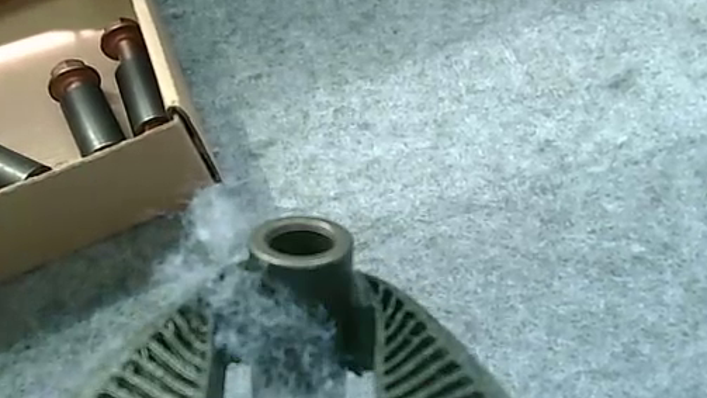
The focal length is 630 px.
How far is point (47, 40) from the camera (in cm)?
29.2
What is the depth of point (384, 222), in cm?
22.8
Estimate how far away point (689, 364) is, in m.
0.193
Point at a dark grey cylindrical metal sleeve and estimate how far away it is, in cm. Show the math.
Location: (90, 120)
Edges: (69, 125), (110, 106)
Size in pixels = √((110 − 69)² + (125 − 106)²) = 45 px
Real size ≈ 1.7 cm
Depth = focal length × real size / size in pixels = 630 × 1.7 / 45 = 23.8 cm
